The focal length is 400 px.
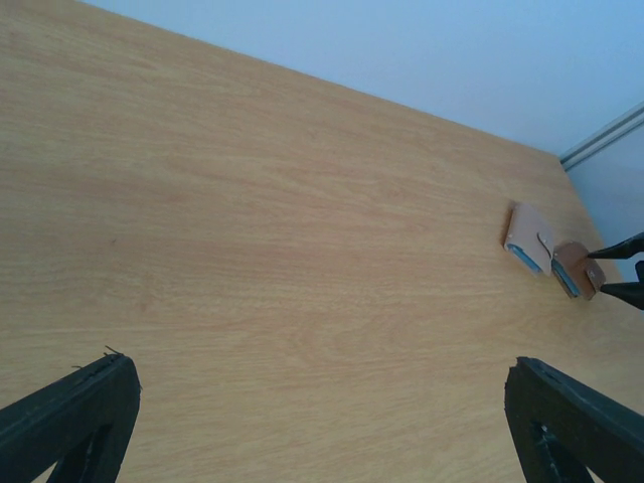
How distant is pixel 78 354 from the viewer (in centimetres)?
25.9

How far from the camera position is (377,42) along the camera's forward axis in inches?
20.09

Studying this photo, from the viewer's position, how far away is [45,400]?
0.068m

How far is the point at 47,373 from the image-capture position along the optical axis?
0.809 ft

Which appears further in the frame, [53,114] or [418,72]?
[418,72]

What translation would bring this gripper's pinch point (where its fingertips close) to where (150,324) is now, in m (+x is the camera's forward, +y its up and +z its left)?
(0.194, -0.030, 0.125)

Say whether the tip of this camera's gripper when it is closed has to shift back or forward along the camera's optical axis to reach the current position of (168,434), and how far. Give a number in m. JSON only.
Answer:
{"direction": "forward", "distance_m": 0.167}

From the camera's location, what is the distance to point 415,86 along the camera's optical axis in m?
0.589

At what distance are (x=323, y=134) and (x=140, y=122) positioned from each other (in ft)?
0.692

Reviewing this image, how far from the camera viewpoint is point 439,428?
0.367m

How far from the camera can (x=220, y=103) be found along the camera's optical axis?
1.407 feet

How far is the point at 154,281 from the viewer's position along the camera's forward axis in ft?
1.002

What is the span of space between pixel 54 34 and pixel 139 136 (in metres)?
0.129

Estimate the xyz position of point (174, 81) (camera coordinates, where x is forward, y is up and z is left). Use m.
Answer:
(0.412, 0.166, 0.152)

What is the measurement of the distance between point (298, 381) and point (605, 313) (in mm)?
550

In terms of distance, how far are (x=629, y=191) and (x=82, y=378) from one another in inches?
36.63

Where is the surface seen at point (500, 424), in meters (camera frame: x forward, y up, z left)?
(0.405, -0.192, -0.188)

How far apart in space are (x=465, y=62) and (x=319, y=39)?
22.3cm

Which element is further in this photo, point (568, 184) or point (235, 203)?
point (568, 184)

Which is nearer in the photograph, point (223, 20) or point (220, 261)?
point (220, 261)

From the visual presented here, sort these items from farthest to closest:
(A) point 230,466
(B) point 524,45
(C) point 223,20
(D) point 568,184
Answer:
(D) point 568,184 > (B) point 524,45 > (C) point 223,20 > (A) point 230,466

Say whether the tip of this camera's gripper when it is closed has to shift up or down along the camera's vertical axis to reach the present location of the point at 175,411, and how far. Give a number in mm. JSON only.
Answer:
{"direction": "down", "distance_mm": 85}

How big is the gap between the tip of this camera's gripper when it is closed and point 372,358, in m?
0.288

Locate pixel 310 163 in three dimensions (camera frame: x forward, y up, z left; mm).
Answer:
(451, 86, 10)

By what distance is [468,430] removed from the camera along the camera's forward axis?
38.2 cm

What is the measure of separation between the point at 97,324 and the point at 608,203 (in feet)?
2.925

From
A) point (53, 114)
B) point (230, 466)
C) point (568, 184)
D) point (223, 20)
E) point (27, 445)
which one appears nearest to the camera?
point (27, 445)
